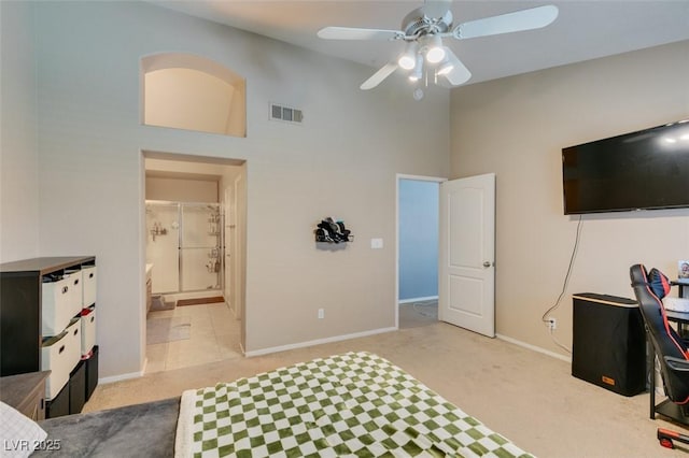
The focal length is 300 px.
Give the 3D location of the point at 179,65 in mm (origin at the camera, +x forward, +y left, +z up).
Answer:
(3062, 1713, 1702)

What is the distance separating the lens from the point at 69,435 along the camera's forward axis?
1118mm

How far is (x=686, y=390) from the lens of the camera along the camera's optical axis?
167cm

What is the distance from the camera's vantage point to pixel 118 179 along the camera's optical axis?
8.68ft

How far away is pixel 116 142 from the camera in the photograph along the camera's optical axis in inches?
104

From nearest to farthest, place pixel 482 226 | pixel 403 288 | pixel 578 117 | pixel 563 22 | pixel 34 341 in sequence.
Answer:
pixel 34 341 < pixel 563 22 < pixel 578 117 < pixel 482 226 < pixel 403 288

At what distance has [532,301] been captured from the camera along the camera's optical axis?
11.2 feet

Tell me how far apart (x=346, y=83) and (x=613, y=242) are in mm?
3292

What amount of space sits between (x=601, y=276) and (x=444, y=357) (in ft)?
5.63

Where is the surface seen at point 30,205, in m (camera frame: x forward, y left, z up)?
(2.32, 2.46, 0.18)

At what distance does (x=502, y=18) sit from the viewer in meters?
1.66

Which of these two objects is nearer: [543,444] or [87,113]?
[543,444]

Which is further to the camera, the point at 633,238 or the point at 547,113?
the point at 547,113

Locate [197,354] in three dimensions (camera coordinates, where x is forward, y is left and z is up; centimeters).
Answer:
(321, 160, -136)

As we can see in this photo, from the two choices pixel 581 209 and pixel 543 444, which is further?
pixel 581 209

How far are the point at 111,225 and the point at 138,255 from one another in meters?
0.34

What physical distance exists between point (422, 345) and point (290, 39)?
378cm

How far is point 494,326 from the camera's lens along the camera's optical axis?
149 inches

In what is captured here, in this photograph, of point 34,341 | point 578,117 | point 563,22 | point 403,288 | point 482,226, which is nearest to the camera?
point 34,341

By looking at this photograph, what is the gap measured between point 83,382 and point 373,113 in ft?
12.8

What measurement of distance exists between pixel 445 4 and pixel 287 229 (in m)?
2.43

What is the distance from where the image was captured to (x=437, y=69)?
226 cm

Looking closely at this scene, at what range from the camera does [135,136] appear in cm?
268
